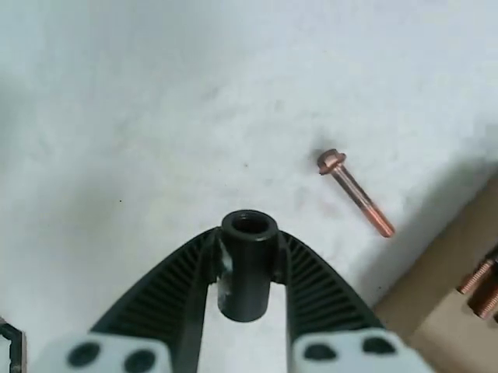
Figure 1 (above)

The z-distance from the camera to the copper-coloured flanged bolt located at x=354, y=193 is 9 inches.
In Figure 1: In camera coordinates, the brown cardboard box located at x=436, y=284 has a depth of 8 inches.
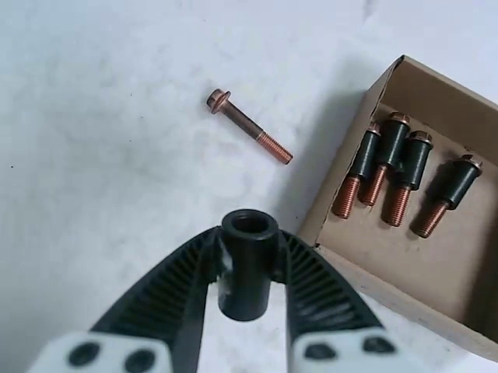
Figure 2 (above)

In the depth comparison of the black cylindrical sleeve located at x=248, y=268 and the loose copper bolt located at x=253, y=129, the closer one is the black cylindrical sleeve.
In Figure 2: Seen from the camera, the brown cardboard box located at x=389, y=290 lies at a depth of 8 inches.
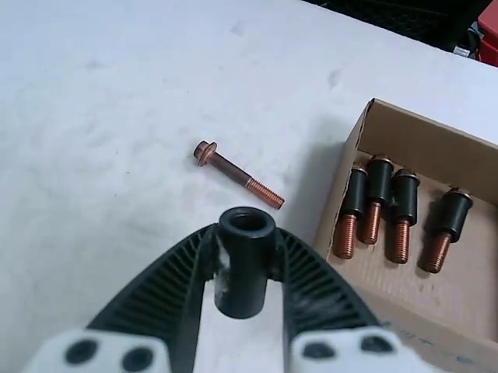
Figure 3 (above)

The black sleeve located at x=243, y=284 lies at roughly 5 inches from the camera.
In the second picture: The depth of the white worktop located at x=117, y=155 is 10 inches.
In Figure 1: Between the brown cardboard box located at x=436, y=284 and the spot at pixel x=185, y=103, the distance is 8 inches.
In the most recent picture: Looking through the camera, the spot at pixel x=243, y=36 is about 15 inches away.
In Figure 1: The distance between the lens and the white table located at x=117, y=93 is 9 inches.
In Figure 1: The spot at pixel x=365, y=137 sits 9 inches from the camera.
